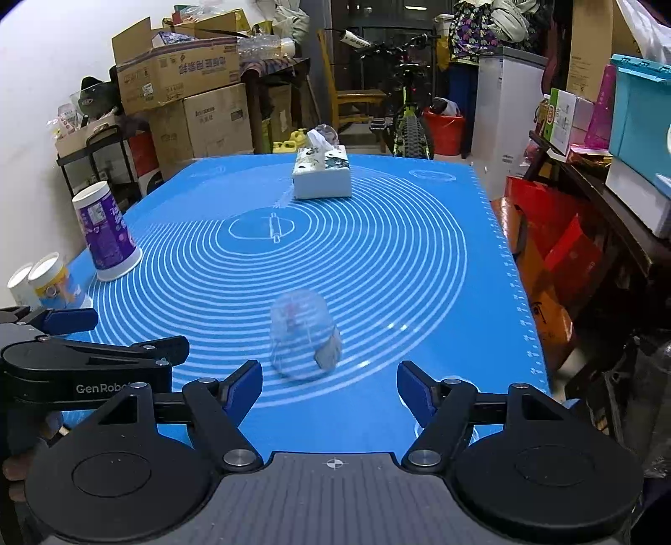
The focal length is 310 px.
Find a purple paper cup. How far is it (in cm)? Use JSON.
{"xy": [115, 252], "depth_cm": 34.4}
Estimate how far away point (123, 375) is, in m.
0.11
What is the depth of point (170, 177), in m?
1.13
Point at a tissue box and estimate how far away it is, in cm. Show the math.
Position in the image: (320, 177)
Edges: (292, 174), (350, 170)
Span in the image = √((350 - 292)² + (174 - 170)²) = 58 px
Actual span ≈ 8.8 cm
Depth = focal length · actual span / span in the image = 310 · 8.8 / 58 = 47.0 cm
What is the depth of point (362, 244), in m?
0.38
